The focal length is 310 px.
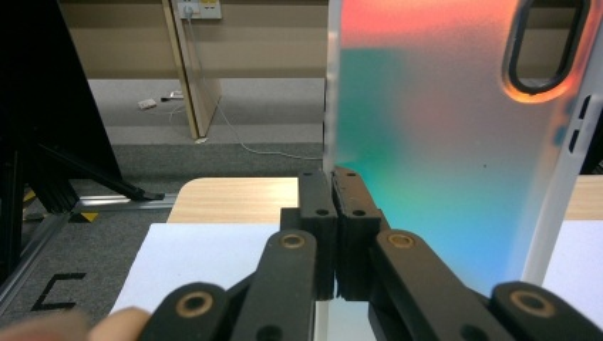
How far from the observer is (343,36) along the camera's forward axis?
114 mm

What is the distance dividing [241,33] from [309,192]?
1482mm

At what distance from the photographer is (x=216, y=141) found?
169.9cm

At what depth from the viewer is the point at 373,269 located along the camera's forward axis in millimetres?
74

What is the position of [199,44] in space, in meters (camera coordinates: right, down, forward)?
(-0.466, -0.582, 1.418)

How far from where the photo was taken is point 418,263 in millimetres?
63

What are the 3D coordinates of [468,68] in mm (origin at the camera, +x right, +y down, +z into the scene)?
(66, -40, 121)

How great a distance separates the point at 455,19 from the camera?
4.39 inches

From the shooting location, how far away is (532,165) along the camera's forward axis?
0.14 m

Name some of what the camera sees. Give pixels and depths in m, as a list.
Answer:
- phone case [443, 162]: 0.140 m

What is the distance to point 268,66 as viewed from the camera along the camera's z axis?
1516 mm

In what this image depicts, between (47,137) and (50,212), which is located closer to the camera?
(47,137)

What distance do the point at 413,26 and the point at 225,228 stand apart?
0.25 m

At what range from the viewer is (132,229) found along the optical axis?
3.758ft

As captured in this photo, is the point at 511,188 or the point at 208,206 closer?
the point at 511,188

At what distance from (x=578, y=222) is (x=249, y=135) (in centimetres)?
157.6

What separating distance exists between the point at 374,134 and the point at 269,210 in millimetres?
229

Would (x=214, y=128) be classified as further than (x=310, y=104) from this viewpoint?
No
